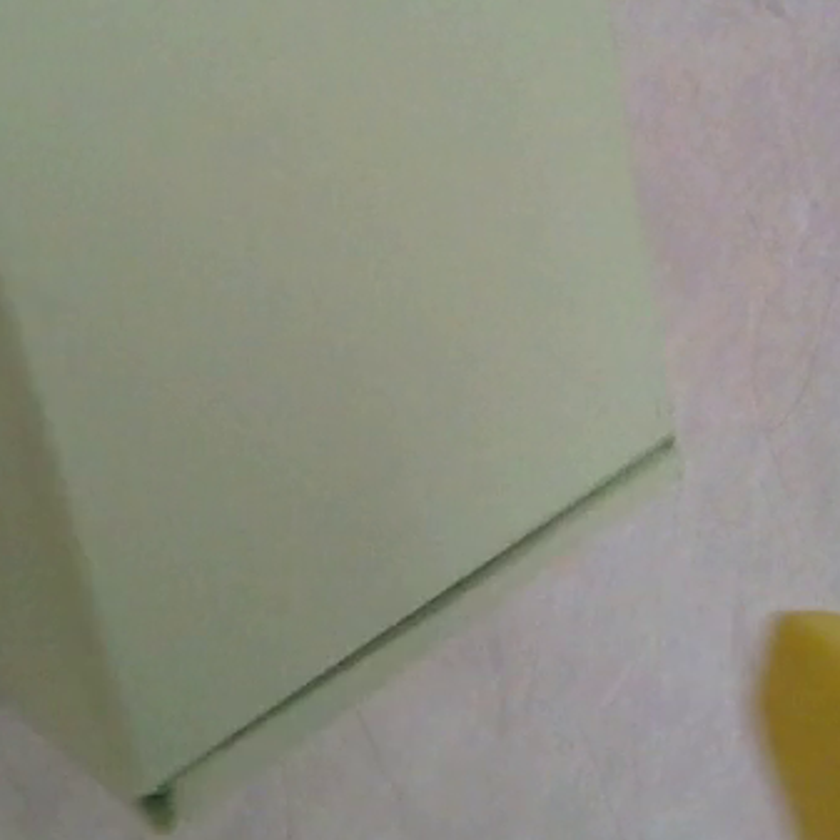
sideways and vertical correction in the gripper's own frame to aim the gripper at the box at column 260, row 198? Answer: 0.5 centimeters to the left and 3.7 centimeters up.
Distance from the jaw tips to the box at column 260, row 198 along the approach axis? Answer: Approx. 2.8 centimeters.
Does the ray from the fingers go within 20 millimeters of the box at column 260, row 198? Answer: no
